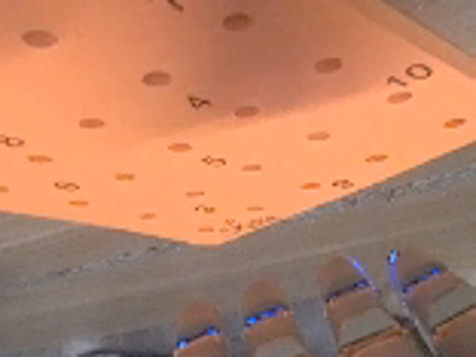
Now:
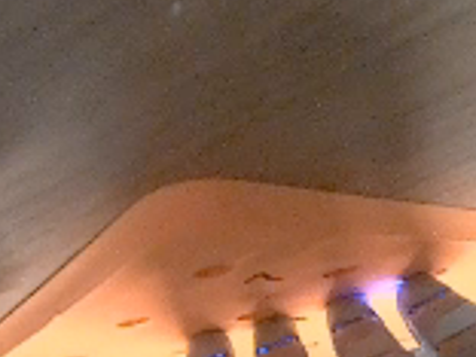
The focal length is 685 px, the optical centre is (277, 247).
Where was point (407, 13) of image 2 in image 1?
out of view
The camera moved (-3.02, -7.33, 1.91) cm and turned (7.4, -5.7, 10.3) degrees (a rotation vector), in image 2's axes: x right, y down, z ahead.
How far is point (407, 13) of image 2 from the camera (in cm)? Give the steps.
In image 1: out of view, so can't triangulate
Depth by eye: about 11.9 cm
